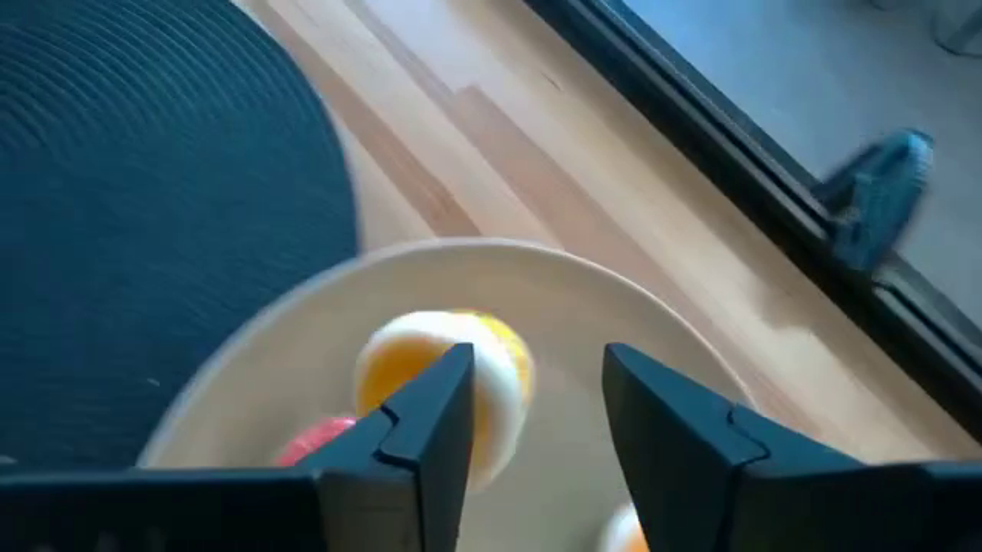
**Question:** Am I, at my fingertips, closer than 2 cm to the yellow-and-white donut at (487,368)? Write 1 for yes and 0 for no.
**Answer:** 0

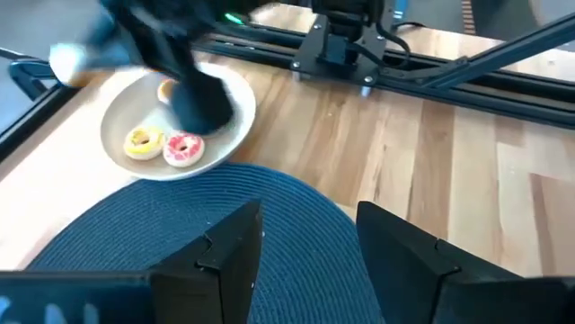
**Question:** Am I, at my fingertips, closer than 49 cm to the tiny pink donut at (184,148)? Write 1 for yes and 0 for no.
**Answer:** 1

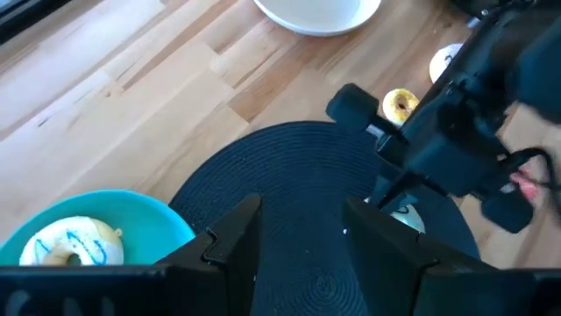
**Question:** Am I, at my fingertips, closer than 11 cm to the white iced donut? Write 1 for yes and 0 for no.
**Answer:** 0

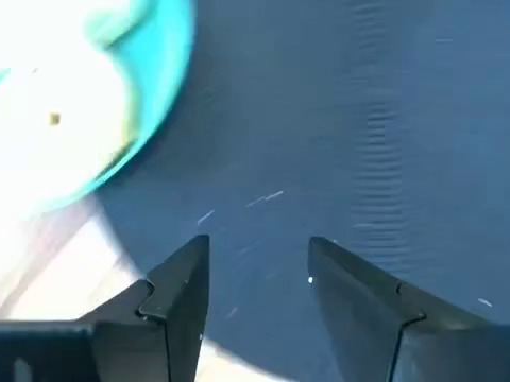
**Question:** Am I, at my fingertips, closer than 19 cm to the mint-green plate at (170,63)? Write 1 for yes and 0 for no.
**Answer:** 1

